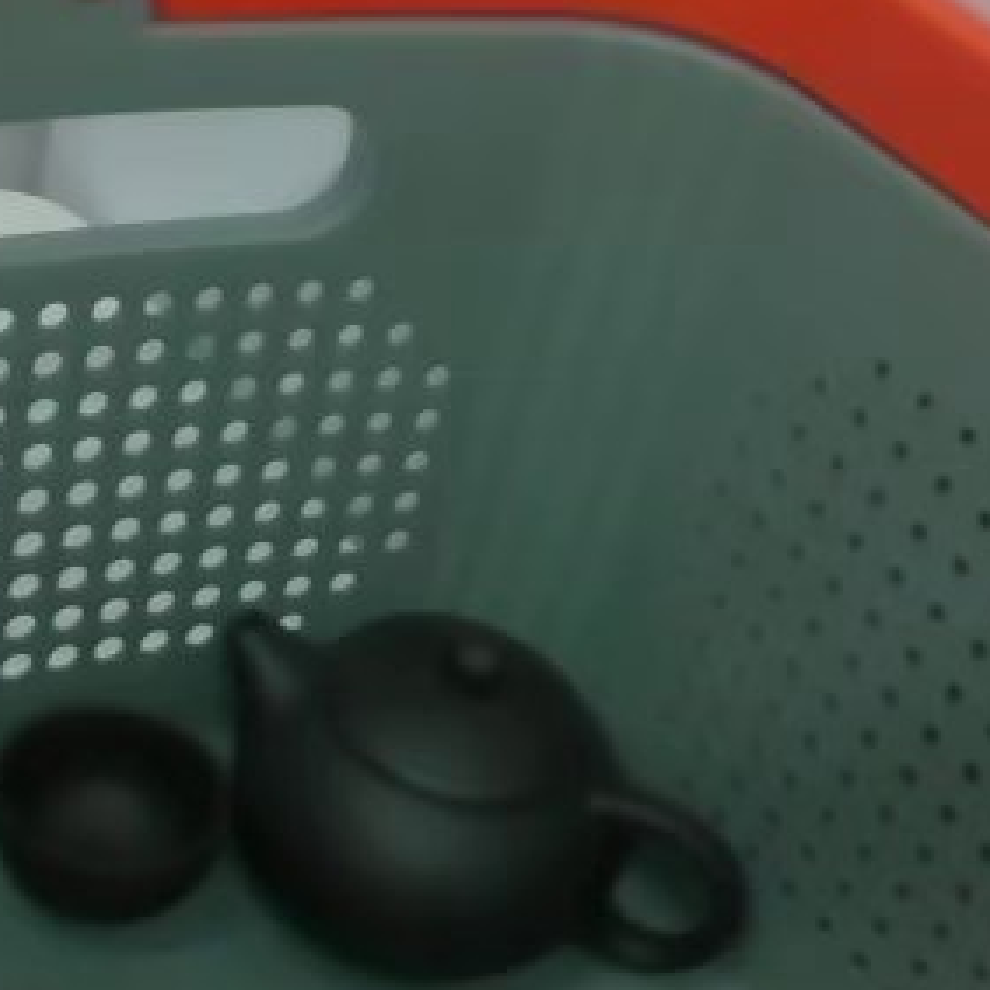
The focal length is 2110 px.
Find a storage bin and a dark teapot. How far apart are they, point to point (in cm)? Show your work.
Storage bin: pixel (736, 337), depth ≈ 38.8 cm
Dark teapot: pixel (442, 820), depth ≈ 41.3 cm
Difference across the image ≈ 10.4 cm
Depth difference = 41.3 - 38.8 = 2.5 cm
Straight-line distance = √(difference across the image² + depth difference²) = √(10.4² + 2.5²) = 10.7 cm
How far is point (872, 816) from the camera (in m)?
0.390
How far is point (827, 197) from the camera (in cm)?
36.2
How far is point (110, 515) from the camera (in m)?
0.408
